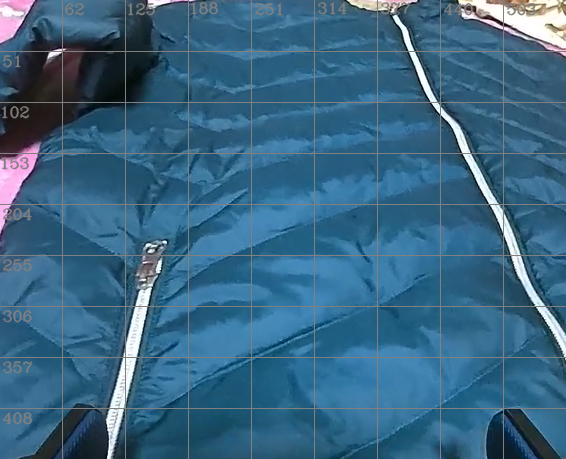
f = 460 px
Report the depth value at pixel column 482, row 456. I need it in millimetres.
About 128 millimeters from the camera.

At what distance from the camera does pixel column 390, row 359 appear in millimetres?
About 157 millimeters from the camera.

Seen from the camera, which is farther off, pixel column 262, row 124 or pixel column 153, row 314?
Pixel column 262, row 124 is deeper.

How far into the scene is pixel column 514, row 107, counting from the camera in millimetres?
353 millimeters or so.

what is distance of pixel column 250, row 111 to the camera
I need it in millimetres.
Somewhere near 296 millimeters.

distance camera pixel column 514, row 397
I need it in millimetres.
Roughly 145 millimeters from the viewpoint.

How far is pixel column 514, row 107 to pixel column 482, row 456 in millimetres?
~320 millimeters

